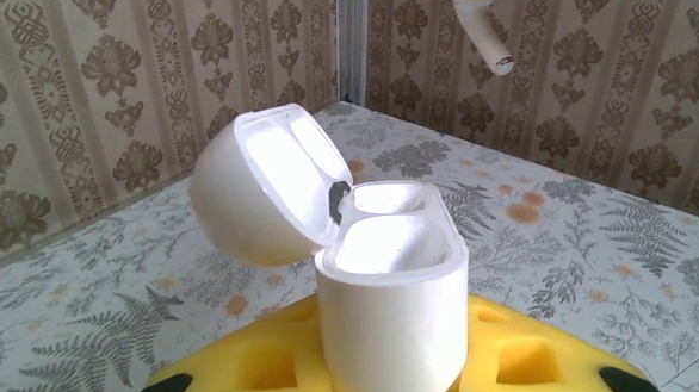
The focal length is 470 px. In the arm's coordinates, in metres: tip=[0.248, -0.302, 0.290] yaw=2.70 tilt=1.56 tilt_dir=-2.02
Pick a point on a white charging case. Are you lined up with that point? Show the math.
White charging case: at (388, 327)
Going straight down, the gripper lands at: (395, 319)
Offset right in the image ≈ -0.002 m
Offset up in the image ≈ -0.028 m
Image right, in the arm's axes = (cos(yaw), sin(yaw)) = (cos(2.70), sin(2.70)) = (-0.904, 0.427)
Image up, in the arm's axes = (-sin(yaw), cos(yaw)) = (-0.427, -0.904)
Move = offset right × image right + offset up × image up = -0.002 × (-0.904, 0.427) + (-0.028) × (-0.427, -0.904) = (0.014, 0.024) m
New position = tip + move = (0.248, -0.302) + (0.014, 0.024) = (0.262, -0.278) m
Length of the move = √(0.014² + 0.024²) = 0.028 m
Lined up (within 0.02 m)? 0.028 ≥ 0.02, so no
